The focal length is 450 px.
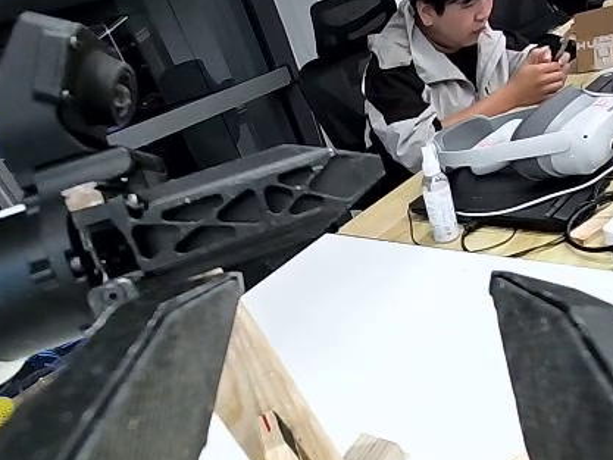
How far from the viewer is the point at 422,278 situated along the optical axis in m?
0.558

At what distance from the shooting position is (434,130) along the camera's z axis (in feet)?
3.308

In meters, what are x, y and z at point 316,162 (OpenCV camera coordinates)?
(0.004, -0.022, 0.146)

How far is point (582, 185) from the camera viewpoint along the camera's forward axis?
57.3 centimetres

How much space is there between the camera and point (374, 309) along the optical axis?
53.9 centimetres

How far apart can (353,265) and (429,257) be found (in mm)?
119

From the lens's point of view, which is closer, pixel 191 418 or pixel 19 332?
pixel 191 418

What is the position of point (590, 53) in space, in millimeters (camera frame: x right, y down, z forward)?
(768, -480, 1154)

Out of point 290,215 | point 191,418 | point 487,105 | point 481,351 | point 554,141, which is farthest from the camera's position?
point 487,105

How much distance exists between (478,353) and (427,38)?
2.945ft

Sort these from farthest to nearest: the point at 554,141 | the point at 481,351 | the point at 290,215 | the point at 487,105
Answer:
the point at 487,105, the point at 554,141, the point at 481,351, the point at 290,215

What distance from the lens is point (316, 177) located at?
14.8 centimetres

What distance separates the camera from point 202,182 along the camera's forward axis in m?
0.153

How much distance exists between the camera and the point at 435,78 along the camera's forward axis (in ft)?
3.542

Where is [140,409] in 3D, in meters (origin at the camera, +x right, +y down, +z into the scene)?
(-0.023, 0.025, 0.064)

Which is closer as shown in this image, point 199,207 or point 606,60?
point 199,207

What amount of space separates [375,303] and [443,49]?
2.678ft

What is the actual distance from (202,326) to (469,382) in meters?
0.360

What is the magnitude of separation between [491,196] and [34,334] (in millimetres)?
620

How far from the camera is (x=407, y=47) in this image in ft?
3.535

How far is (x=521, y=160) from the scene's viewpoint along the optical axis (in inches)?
24.47

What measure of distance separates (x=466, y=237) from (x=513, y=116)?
31.7cm

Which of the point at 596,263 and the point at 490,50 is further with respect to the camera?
the point at 490,50
